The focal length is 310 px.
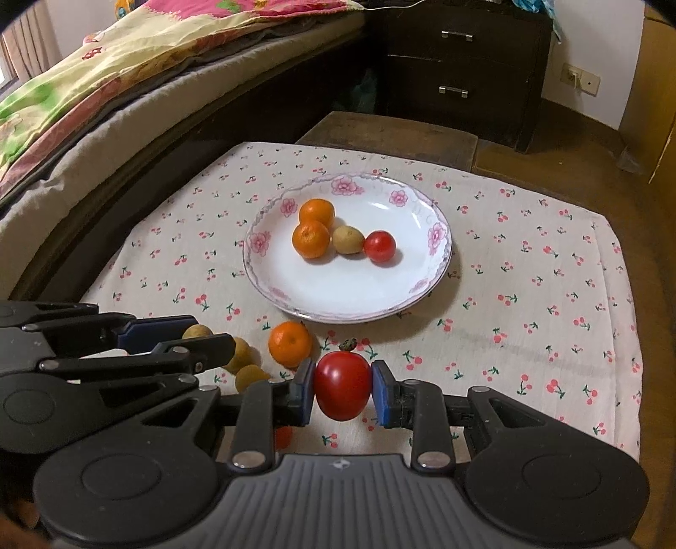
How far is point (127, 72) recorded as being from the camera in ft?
0.88

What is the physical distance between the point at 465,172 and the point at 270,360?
32.3 cm

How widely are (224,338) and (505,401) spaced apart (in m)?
0.14

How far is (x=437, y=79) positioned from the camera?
788 millimetres

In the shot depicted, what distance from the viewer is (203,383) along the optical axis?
0.776 ft

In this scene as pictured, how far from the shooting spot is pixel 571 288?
251mm

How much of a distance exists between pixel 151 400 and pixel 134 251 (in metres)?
0.32

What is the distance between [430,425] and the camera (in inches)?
2.83

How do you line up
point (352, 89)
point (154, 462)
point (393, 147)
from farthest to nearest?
point (352, 89), point (393, 147), point (154, 462)

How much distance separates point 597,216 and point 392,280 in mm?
304

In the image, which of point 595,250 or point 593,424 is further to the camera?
point 595,250

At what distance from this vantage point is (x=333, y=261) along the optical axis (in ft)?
0.95

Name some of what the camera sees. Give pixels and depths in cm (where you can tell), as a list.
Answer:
- dark drawer chest (461, 63): 71.3 cm
- white flowered plate (338, 296): 26.8 cm
- bright quilt (106, 85)
- small tomato (380, 246): 26.9 cm
- cherry-print cloth (528, 275): 26.7 cm
- red tomato (343, 385): 12.9 cm

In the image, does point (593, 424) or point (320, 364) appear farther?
point (593, 424)

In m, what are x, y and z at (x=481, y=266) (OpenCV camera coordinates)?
(0.135, -0.026, 0.279)

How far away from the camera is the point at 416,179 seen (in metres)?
0.36

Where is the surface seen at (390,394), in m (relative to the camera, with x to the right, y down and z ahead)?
(0.017, 0.034, 0.103)

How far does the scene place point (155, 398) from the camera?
8.2cm
